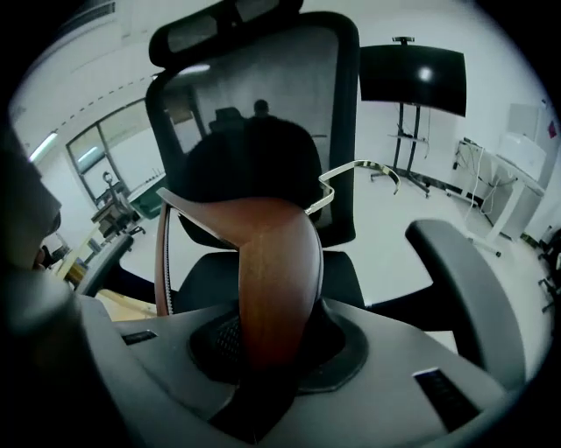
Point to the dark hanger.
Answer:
[271,258]

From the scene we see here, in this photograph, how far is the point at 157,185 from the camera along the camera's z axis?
244.7 centimetres

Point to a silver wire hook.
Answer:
[337, 171]

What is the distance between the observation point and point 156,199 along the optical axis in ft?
8.57
